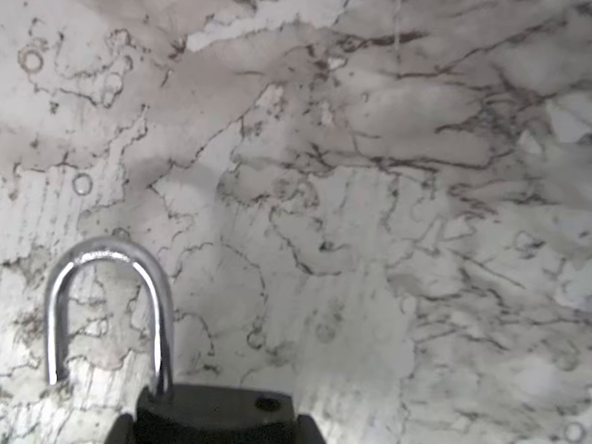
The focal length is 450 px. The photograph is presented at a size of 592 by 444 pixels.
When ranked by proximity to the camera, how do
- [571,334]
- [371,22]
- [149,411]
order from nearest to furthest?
1. [149,411]
2. [371,22]
3. [571,334]

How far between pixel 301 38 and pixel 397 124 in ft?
0.10

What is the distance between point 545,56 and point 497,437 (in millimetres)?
91

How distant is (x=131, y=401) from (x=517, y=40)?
12.8 cm

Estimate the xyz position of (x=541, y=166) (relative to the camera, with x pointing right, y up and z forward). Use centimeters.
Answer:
(5.8, 1.3, 12.0)

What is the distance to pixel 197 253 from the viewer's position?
0.11 meters

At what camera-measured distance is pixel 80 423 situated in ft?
0.38

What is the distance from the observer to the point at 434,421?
12.8 centimetres

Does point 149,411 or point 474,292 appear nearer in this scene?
point 149,411

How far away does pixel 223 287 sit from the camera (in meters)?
0.11

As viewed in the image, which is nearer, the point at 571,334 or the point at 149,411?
the point at 149,411

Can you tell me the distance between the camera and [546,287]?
126mm

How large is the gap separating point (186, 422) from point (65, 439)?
0.06 metres

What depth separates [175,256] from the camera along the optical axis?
111 mm

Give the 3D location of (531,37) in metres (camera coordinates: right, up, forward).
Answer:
(0.055, 0.042, 0.114)

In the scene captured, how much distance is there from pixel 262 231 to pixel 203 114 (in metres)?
0.03

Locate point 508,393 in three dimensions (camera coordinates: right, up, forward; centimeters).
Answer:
(5.3, -4.1, 12.9)

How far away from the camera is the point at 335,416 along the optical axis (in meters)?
0.12

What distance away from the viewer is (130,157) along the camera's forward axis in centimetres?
10.6

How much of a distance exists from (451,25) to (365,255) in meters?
0.06

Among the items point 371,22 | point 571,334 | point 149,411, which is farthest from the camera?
point 571,334

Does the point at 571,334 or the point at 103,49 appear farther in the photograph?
the point at 571,334

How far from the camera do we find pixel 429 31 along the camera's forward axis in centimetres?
11.1
